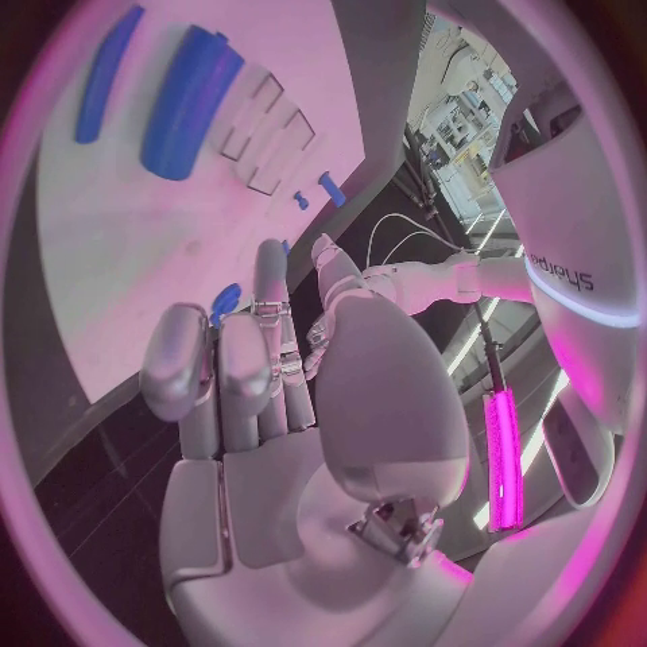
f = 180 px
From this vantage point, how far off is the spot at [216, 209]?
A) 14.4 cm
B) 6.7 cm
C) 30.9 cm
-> A)
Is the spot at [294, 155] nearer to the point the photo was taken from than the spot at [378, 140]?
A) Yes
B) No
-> A)
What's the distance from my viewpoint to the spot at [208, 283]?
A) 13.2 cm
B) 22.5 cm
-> B)
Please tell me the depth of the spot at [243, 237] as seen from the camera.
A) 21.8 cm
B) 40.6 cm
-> A)
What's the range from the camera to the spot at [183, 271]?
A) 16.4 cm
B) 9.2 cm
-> A)
